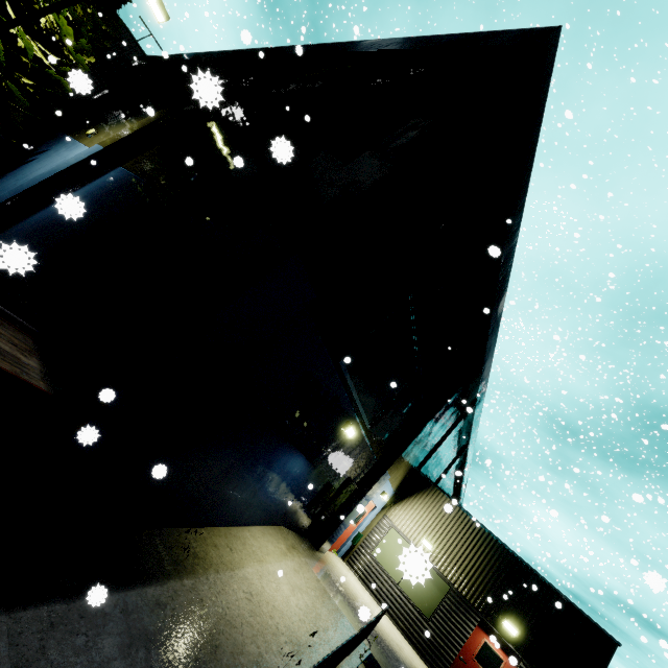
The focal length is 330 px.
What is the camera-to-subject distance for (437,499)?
48.7 feet

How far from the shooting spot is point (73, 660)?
3588mm

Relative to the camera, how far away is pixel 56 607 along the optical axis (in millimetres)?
3891

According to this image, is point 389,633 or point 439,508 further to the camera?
point 439,508

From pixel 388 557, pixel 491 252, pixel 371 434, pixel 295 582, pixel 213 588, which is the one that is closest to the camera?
pixel 491 252

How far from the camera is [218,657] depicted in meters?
4.79

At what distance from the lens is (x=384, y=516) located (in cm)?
1496

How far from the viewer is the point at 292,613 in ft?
22.0

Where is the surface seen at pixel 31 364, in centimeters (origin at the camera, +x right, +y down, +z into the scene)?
(-278, 28, 307)

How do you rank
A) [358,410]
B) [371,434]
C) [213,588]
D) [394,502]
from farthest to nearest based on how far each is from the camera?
[394,502] > [371,434] > [358,410] > [213,588]

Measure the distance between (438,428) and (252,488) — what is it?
10.1 metres

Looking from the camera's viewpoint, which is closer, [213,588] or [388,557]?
[213,588]

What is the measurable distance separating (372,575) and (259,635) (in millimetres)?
9874

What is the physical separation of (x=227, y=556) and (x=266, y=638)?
1.61 m

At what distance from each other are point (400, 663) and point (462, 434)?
36.4 feet

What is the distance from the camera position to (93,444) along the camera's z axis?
12.8 ft

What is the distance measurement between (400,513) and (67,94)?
28255 mm

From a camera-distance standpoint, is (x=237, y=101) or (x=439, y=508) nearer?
(x=237, y=101)

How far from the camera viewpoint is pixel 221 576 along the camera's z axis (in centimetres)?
618

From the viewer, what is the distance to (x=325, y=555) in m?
11.7

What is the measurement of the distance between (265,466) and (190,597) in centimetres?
262

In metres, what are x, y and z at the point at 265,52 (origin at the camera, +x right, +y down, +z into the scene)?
(-2.06, -8.48, 10.07)

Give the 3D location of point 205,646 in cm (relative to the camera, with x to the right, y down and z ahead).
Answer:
(-184, 447, 478)
